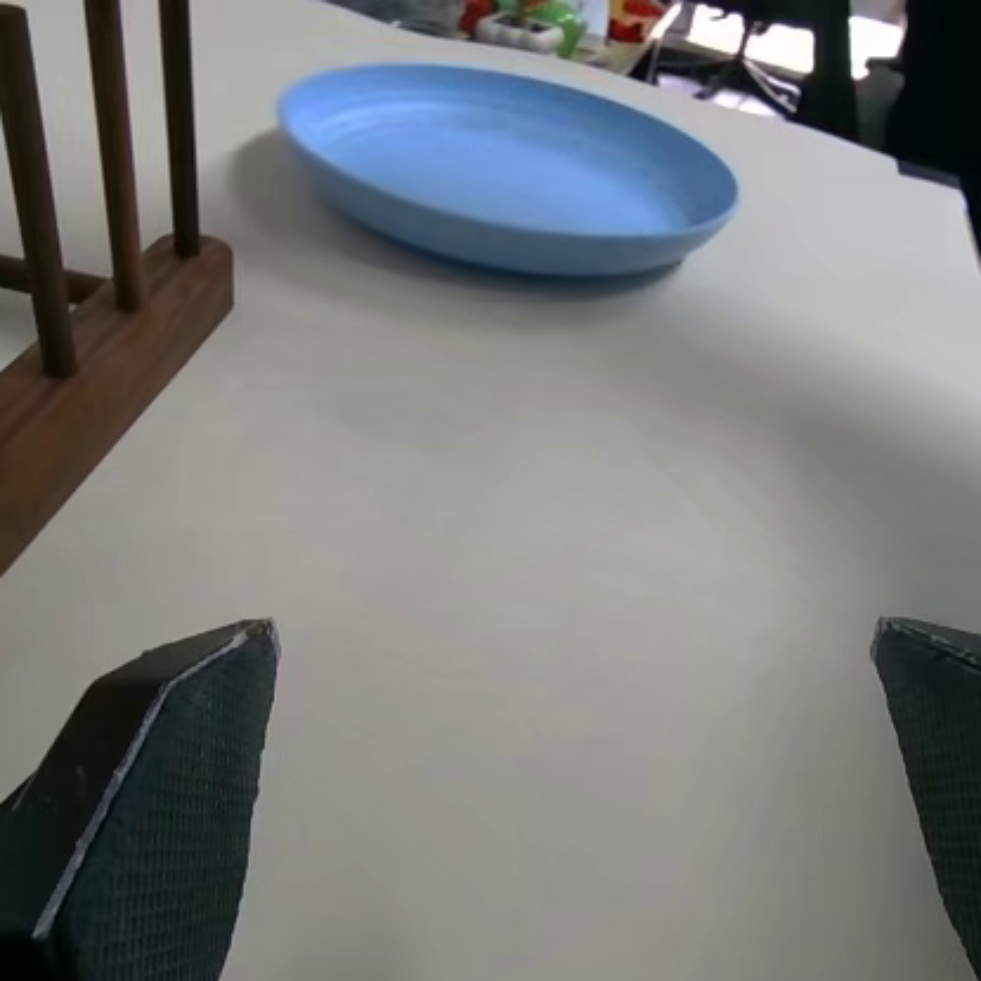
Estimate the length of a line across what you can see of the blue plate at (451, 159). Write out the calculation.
Real size: about 18.7 cm
Endpoints: (283, 122), (724, 220)
Size in the image = sqrt((724 - 283)^2 + (220 - 122)^2) = 452 px
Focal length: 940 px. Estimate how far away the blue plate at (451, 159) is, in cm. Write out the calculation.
Distance = focal length * real size / size in the image = 940 * 18.7 / 452 = 38.9 cm
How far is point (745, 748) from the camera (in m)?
0.20
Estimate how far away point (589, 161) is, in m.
0.45
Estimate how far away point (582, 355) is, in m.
0.31
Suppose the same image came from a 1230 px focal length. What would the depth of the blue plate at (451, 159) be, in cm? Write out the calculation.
Distance = focal length * real size / size in the image = 1230 * 18.7 / 452 = 50.9 cm
